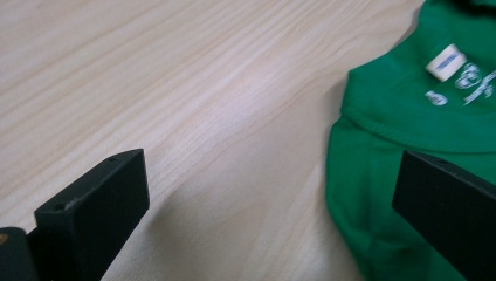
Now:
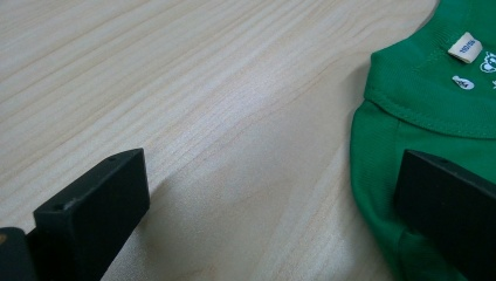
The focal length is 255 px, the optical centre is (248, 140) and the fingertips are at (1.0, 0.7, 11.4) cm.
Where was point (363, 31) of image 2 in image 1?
[338, 50]
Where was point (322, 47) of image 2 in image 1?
[299, 67]
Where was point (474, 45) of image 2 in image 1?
[455, 59]
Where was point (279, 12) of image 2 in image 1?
[258, 31]
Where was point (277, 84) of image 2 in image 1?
[255, 106]
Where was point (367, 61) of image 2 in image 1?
[343, 80]
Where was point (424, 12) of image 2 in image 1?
[399, 30]
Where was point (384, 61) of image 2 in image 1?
[358, 79]
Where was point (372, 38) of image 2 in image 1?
[347, 57]
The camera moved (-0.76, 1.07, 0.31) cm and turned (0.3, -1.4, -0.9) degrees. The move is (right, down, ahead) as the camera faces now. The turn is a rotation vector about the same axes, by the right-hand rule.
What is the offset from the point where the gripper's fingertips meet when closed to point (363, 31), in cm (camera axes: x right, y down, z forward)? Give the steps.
In image 1: (338, 50)
Lens distortion: small
Corrected for the turn = (338, 50) rotated by (-0.3, 1.4, 0.9) degrees = (346, 52)
Parallax in y = 52 - 31 = 21 px
Pixels from centre = 52 - 140 = -88 px
Depth = (focal length * move down - pixels from centre * move ahead) / parallax = (255 * 1.07 - (-88) * 0.31) / 21 = (272.85 - (-27.28)) / 21 = 300.13 / 21 = 14.3 cm
Right of the camera = (x - centre x) * depth / focal length = (363 - 248) * 14.3 / 255 = 6.4 cm
Down from the camera = (y - centre y) * depth / focal length = (31 - 140) * 14.3 / 255 = -6.1 cm
Offset = (right, down, depth) - fingertips = (6.4, -6.1, 14.3) - (1.0, 0.7, 11.4) = (5.4, -6.8, 2.9) cm
Between the fingers? no
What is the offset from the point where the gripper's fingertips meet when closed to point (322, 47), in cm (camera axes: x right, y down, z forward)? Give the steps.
In image 1: (299, 67)
Lens distortion: small
Corrected for the turn = (299, 67) rotated by (-0.3, 1.4, 0.9) degrees = (307, 69)
Parallax in y = 69 - 47 = 22 px
Pixels from centre = 69 - 140 = -71 px
Depth = (focal length * move down - pixels from centre * move ahead) / parallax = (255 * 1.07 - (-71) * 0.31) / 22 = (272.85 - (-22.01)) / 22 = 294.86 / 22 = 13.4 cm
Right of the camera = (x - centre x) * depth / focal length = (322 - 248) * 13.4 / 255 = 3.9 cm
Down from the camera = (y - centre y) * depth / focal length = (47 - 140) * 13.4 / 255 = -4.9 cm
Offset = (right, down, depth) - fingertips = (3.9, -4.9, 13.4) - (1.0, 0.7, 11.4) = (2.9, -5.6, 2.0) cm
Between the fingers? no
